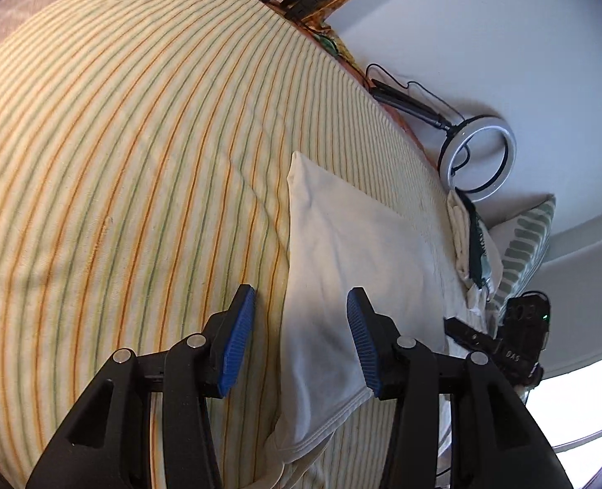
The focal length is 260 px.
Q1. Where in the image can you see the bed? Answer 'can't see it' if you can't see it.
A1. [90, 165]

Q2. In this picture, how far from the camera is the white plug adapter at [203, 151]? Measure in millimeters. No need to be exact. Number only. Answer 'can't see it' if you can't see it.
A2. can't see it

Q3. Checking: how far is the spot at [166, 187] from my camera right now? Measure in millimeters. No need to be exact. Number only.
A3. 103

